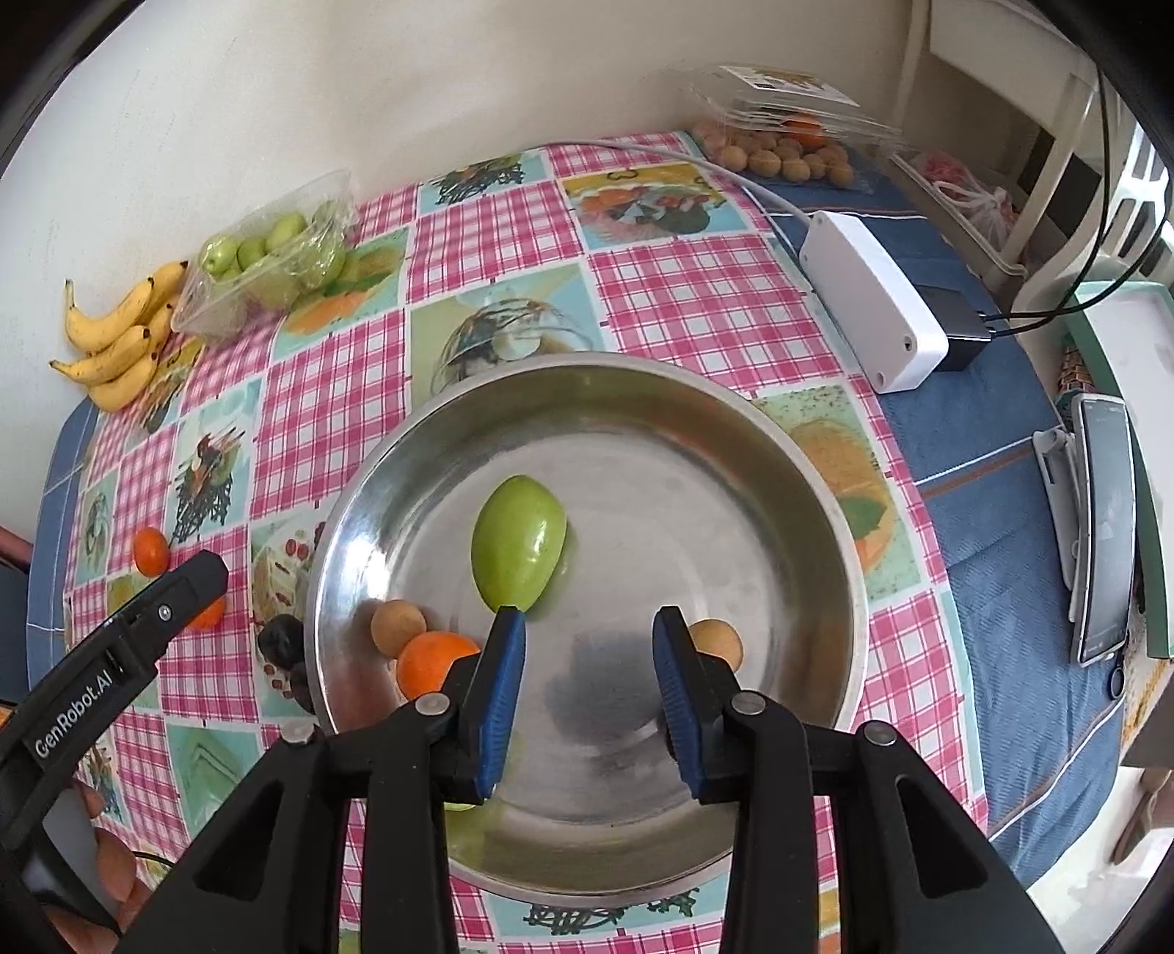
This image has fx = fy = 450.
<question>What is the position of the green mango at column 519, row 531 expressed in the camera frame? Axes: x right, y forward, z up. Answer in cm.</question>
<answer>-2.5, 17.1, -1.0</answer>
